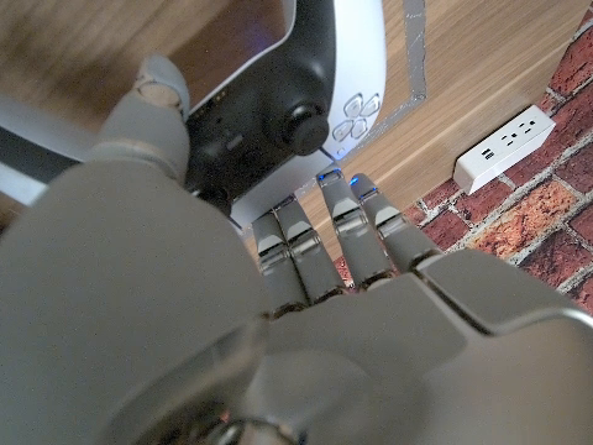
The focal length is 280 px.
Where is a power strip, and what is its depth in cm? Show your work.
Pixel: (519, 136)
Edges: (491, 133), (513, 163)
Span in pixels = √((513 − 491)² + (163 − 133)²) = 37 px
Real span ≈ 6.1 cm
Depth = focal length × real span ÷ span in pixels = 280 × 6.1 ÷ 37 = 46.2 cm
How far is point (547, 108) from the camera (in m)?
0.497
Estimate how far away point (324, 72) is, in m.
0.098
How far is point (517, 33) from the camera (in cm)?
29.6
